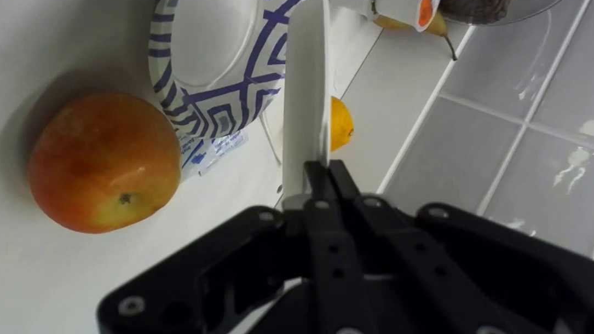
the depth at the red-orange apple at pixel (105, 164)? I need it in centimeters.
The camera is 19.6 centimeters from the red-orange apple at pixel (105, 164).
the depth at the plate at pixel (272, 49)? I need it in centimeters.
The camera is 34.0 centimeters from the plate at pixel (272, 49).
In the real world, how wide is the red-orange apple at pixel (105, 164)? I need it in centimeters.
Looks like 7.4 centimeters.
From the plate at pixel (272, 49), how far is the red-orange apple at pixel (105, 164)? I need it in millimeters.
My estimate is 191 millimeters.
